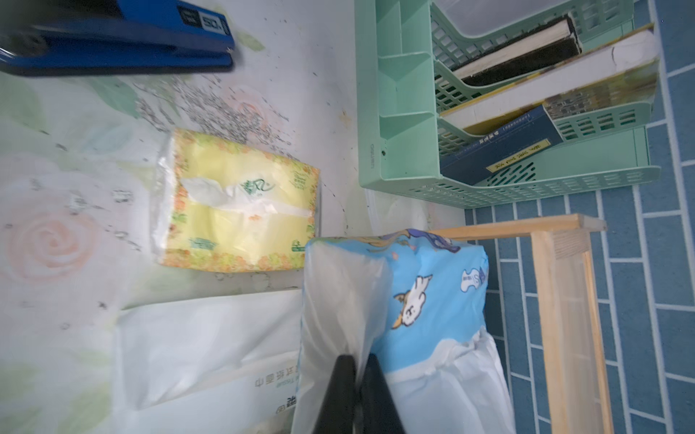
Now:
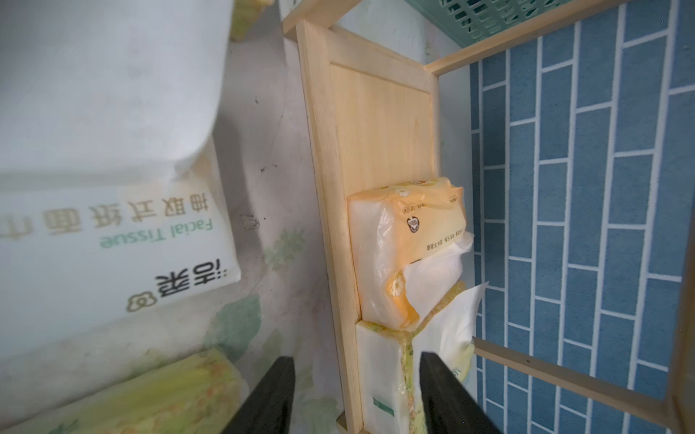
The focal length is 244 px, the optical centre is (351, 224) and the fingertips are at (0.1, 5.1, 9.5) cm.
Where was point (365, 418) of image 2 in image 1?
out of view
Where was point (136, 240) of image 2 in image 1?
[286, 383]
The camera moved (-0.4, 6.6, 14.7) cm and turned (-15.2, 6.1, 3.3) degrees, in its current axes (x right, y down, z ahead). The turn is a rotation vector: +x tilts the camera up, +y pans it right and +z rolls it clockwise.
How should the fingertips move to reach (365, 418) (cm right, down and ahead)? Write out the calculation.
Match in image 1: out of view, so can't triangulate
Depth by eye ~ 20.4 cm
Right of the camera ~ 1.1 cm
Down from the camera ~ 15.2 cm
Offset = (right, down, depth) - fingertips = (1.1, 15.2, 20.4) - (0.1, 5.1, 9.5) = (1.0, 10.1, 10.9) cm
Is that point where the fingertips would close? no
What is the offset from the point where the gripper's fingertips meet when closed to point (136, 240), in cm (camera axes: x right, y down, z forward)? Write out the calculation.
Match in image 1: (286, 383)
Lens distortion: small
Corrected for the turn = (286, 383) rotated by (15.2, -6.1, -3.3) degrees = (274, 310)
Shift in x = 274 - 136 = 138 px
Pixels from centre = 274 - 351 = -77 px
Depth = (focal length * move right - pixels from centre * move ahead) / shift = (244 * (-0.4) - (-77) * 14.7) / 138 = (-97.6 - (-1131.9)) / 138 = 1034.3 / 138 = 7.5 cm
Right of the camera = (x - centre x) * depth / focal length = (136 - 351) * 7.5 / 244 = -6.6 cm
Down from the camera = (y - centre y) * depth / focal length = (240 - 224) * 7.5 / 244 = 0.5 cm
Offset = (right, down, depth) - fingertips = (-6.6, 0.5, 7.5) - (0.1, 5.1, 9.5) = (-6.7, -4.6, -2.0) cm
Is that point where the fingertips would close? no
